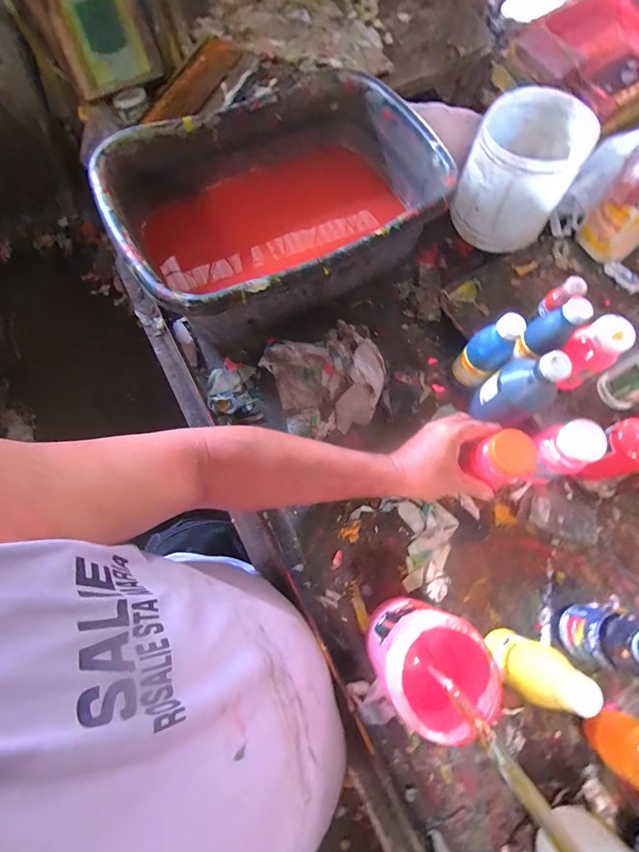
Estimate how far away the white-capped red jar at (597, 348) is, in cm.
54.9
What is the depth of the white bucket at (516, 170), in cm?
61.4
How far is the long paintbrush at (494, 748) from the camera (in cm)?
24.2
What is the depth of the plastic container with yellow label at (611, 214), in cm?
62.3
